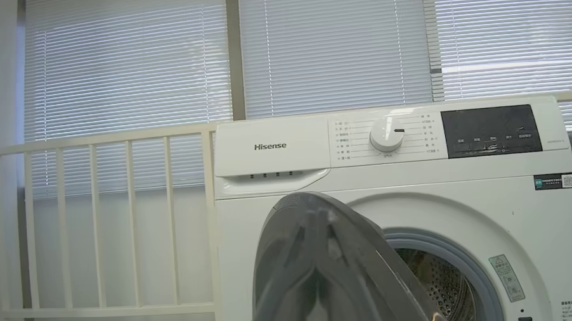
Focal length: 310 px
The range from the camera to point x=154, y=212 is 1.2 m.
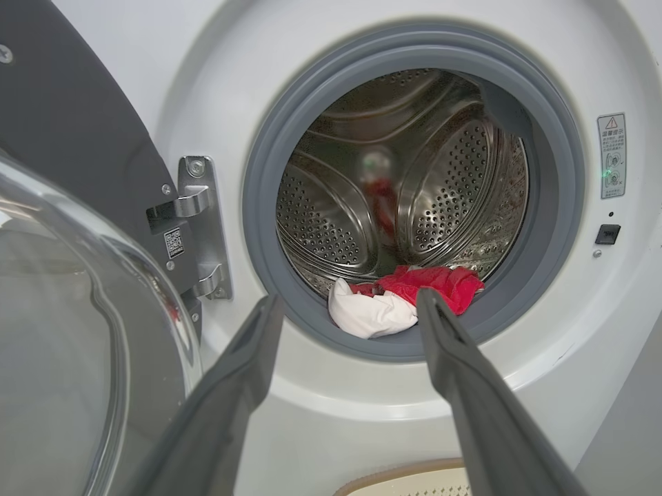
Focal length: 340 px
The range from the camera to point x=563, y=218 is 0.3 m.
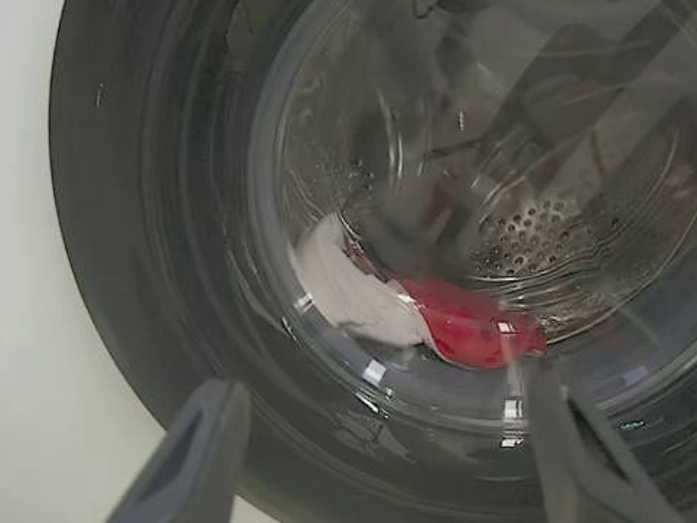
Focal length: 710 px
The range from the camera to point x=624, y=350 is 0.4 m.
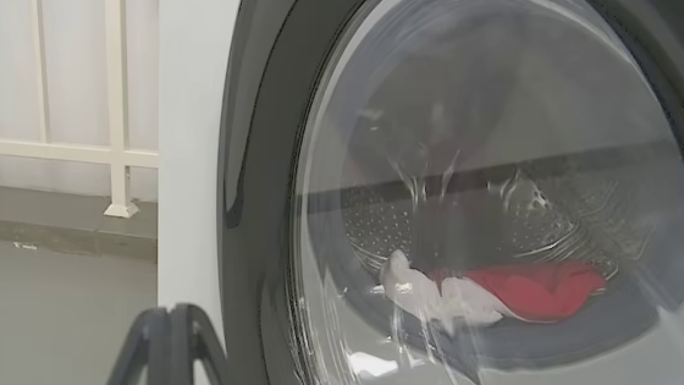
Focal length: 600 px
The range from the camera to point x=199, y=280 is 0.5 m.
